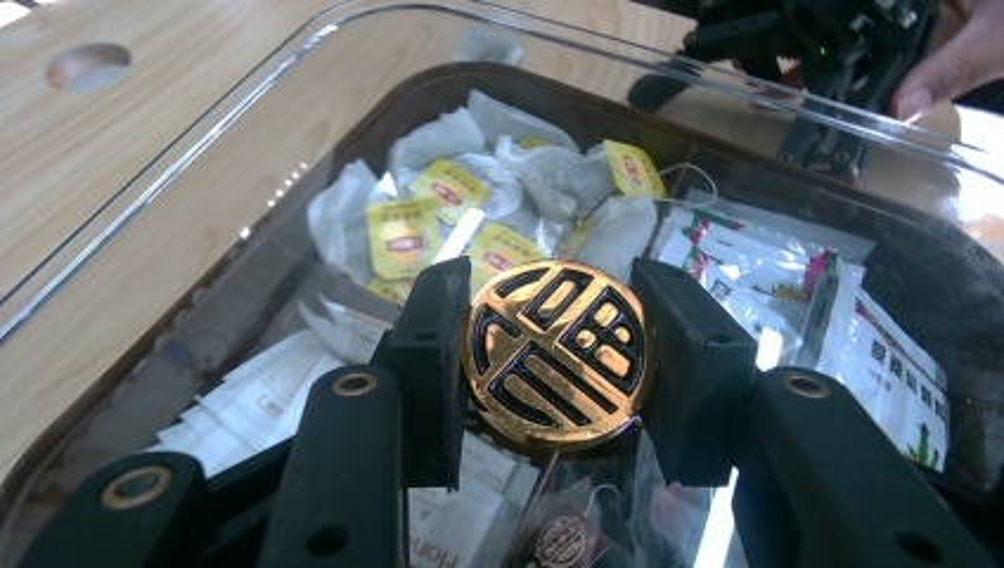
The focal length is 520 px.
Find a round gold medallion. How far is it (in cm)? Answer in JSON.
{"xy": [560, 368], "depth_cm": 9.2}
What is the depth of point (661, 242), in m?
0.186
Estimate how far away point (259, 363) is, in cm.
19.5
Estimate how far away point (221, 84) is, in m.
0.320
